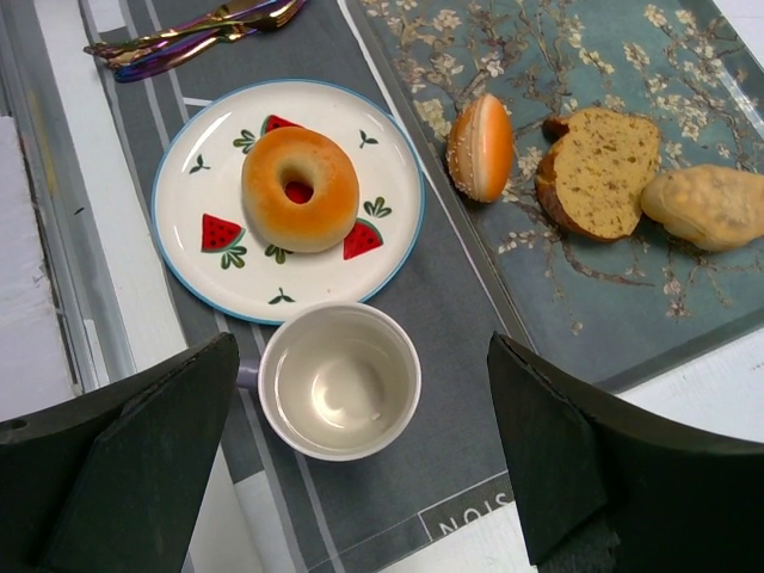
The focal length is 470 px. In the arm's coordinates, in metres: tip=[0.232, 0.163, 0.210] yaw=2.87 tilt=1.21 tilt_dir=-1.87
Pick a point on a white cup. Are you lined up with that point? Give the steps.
White cup: at (340, 382)
Going straight down, the gripper lands at: (358, 400)
Offset right in the picture ≈ -0.012 m
Offset up in the picture ≈ 0.012 m
Picture right, in the arm's axes = (cos(yaw), sin(yaw)) = (cos(2.87), sin(2.87)) = (-0.963, 0.268)
Picture up, in the arm's axes = (-sin(yaw), cos(yaw)) = (-0.268, -0.963)
Move = offset right × picture right + offset up × picture up = -0.012 × (-0.963, 0.268) + 0.012 × (-0.268, -0.963) = (0.008, -0.015) m
Goal = tip + move = (0.232, 0.163) + (0.008, -0.015) = (0.240, 0.148) m
Length of the move = √(0.008² + (-0.015)²) = 0.017 m
Lined up (within 0.02 m)? 0.017 < 0.02, so yes
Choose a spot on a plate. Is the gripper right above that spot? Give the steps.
Plate: at (177, 203)
Going straight down, the gripper lands at: (358, 400)
Offset right in the picture ≈ -0.141 m
Offset up in the picture ≈ 0.146 m
Picture right, in the arm's axes = (cos(yaw), sin(yaw)) = (cos(2.87), sin(2.87)) = (-0.963, 0.268)
Picture up, in the arm's axes = (-sin(yaw), cos(yaw)) = (-0.268, -0.963)
Move = offset right × picture right + offset up × picture up = -0.141 × (-0.963, 0.268) + 0.146 × (-0.268, -0.963) = (0.097, -0.178) m
Goal = tip + move = (0.232, 0.163) + (0.097, -0.178) = (0.329, -0.015) m
Length of the move = √(0.097² + (-0.178)²) = 0.203 m
Lined up (within 0.02 m)? 0.203 ≥ 0.02, so no
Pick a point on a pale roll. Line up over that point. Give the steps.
Pale roll: at (710, 205)
Going straight down, the gripper lands at: (358, 400)
Offset right in the picture ≈ 0.249 m
Offset up in the picture ≈ 0.133 m
Picture right, in the arm's axes = (cos(yaw), sin(yaw)) = (cos(2.87), sin(2.87)) = (-0.963, 0.268)
Picture up, in the arm's axes = (-sin(yaw), cos(yaw)) = (-0.268, -0.963)
Move = offset right × picture right + offset up × picture up = 0.249 × (-0.963, 0.268) + 0.133 × (-0.268, -0.963) = (-0.275, -0.061) m
Goal = tip + move = (0.232, 0.163) + (-0.275, -0.061) = (-0.043, 0.102) m
Length of the move = √((-0.275)² + (-0.061)²) = 0.282 m
Lined up to begin with (within 0.02 m)? 0.282 ≥ 0.02, so no
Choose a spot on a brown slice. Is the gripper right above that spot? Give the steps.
Brown slice: at (603, 167)
Going straight down, the gripper lands at: (358, 400)
Offset right in the picture ≈ 0.186 m
Offset up in the picture ≈ 0.174 m
Picture right, in the arm's axes = (cos(yaw), sin(yaw)) = (cos(2.87), sin(2.87)) = (-0.963, 0.268)
Picture up, in the arm's axes = (-sin(yaw), cos(yaw)) = (-0.268, -0.963)
Move = offset right × picture right + offset up × picture up = 0.186 × (-0.963, 0.268) + 0.174 × (-0.268, -0.963) = (-0.226, -0.118) m
Goal = tip + move = (0.232, 0.163) + (-0.226, -0.118) = (0.006, 0.045) m
Length of the move = √((-0.226)² + (-0.118)²) = 0.255 m
Lined up (within 0.02 m)? 0.255 ≥ 0.02, so no
